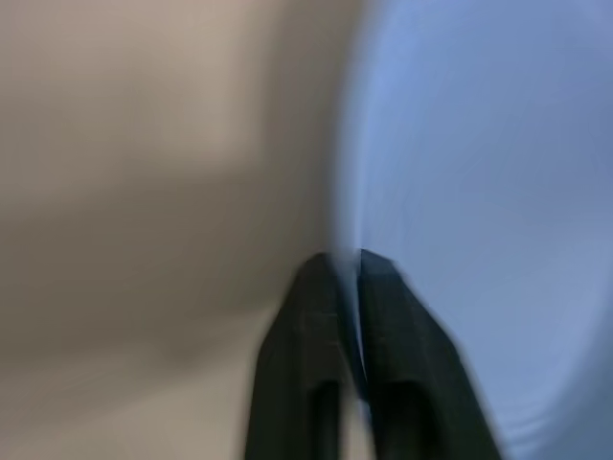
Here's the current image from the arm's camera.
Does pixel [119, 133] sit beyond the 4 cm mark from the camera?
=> Yep.
